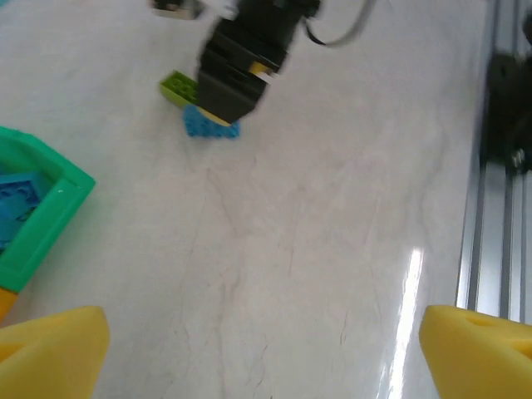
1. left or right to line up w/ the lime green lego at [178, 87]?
left
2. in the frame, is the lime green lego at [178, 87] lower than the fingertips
no
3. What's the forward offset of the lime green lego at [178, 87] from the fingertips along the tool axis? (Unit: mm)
approx. 351 mm
